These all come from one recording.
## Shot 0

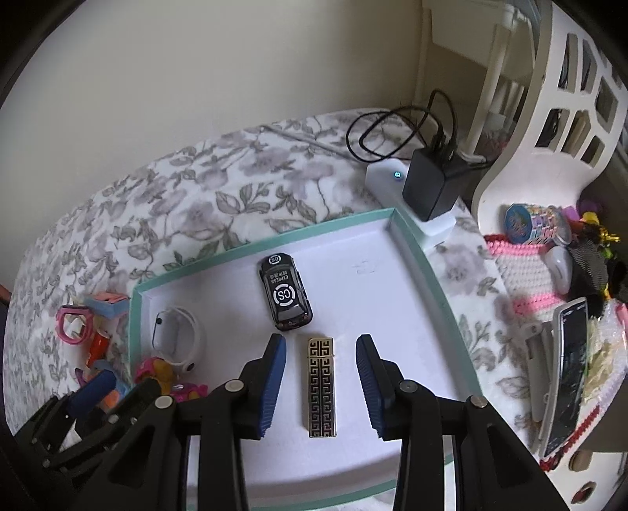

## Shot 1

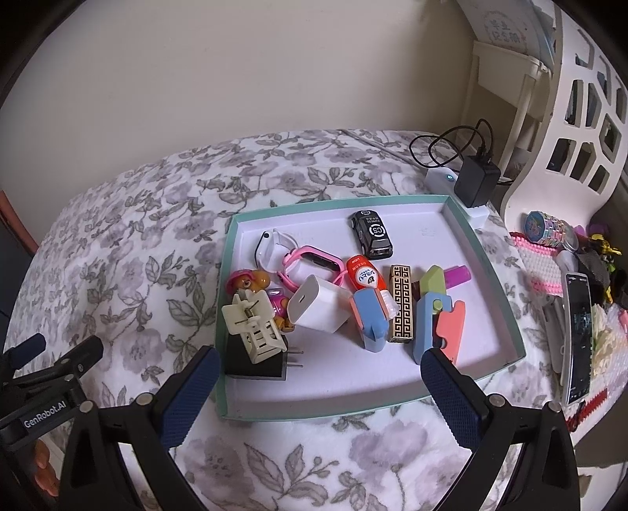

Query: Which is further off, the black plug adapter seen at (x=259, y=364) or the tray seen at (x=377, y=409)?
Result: The black plug adapter is deeper.
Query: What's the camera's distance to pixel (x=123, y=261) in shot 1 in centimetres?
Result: 30.3 cm from the camera.
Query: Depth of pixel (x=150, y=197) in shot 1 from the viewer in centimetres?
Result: Roughly 38.6 cm.
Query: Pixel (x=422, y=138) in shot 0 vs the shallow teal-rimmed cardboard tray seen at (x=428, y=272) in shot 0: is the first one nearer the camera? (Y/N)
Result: N.
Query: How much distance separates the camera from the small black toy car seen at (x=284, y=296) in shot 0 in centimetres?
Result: I'd estimate 19.1 cm.
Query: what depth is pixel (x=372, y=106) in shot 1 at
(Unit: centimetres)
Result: It's roughly 45.0 cm from the lens.
